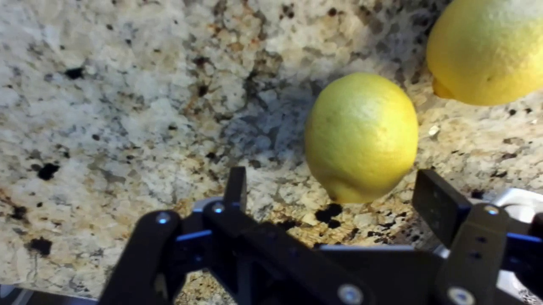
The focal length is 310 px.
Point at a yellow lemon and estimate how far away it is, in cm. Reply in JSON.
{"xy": [361, 124], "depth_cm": 13.9}
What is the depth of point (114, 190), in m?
0.22
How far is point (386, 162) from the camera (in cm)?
14.2
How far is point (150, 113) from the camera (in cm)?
19.1
